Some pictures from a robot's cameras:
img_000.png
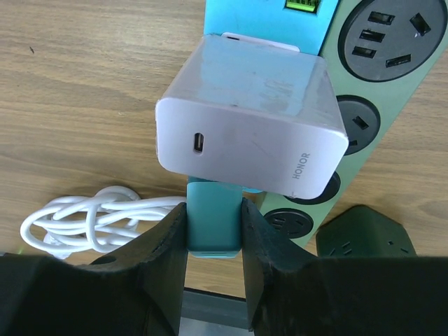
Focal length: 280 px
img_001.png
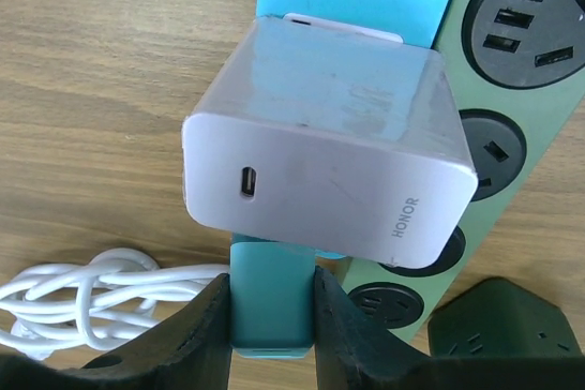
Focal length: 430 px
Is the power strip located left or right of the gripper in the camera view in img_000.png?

right

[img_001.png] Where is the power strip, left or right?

right

